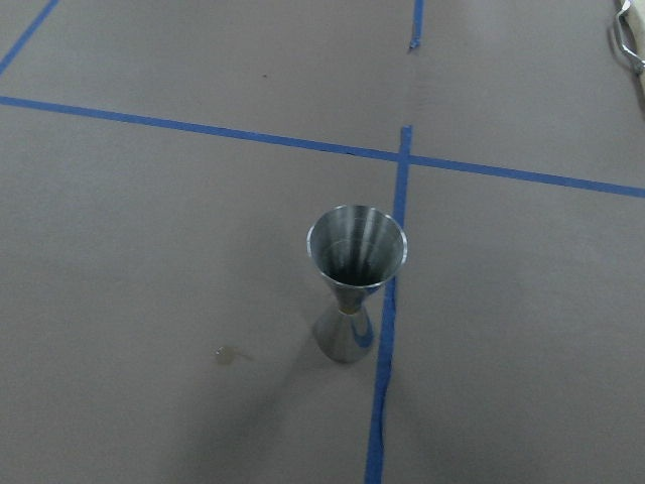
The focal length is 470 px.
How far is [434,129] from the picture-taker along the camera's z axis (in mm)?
432

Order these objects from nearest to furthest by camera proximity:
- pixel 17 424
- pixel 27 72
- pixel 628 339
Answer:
pixel 17 424
pixel 628 339
pixel 27 72

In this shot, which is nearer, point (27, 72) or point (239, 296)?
point (239, 296)

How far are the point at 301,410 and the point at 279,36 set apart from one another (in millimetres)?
386

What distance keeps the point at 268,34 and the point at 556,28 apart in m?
0.319

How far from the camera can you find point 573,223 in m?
0.379

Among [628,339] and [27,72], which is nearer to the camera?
[628,339]

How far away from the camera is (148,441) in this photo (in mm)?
285

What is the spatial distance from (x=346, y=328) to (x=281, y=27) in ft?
1.151

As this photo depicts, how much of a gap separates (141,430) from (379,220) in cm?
19.5

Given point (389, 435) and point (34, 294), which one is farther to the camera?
point (34, 294)

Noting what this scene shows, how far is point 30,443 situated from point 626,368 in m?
0.386

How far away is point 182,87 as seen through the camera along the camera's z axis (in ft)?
1.492

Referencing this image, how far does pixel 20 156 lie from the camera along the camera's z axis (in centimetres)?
40.4

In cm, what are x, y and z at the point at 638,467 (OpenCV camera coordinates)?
(19.2, 13.5, 28.2)

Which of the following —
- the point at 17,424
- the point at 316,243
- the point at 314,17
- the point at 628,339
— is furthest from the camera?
the point at 314,17

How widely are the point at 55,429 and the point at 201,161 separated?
0.227m

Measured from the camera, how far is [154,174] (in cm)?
39.6

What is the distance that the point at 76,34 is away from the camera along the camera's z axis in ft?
1.620

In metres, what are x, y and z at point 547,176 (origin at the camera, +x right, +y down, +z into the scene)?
(0.194, -0.059, 0.405)

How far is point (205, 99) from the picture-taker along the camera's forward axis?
446 mm

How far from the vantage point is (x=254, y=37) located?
49.8cm

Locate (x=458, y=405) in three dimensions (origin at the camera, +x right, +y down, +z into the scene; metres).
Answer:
(0.086, 0.103, 0.300)
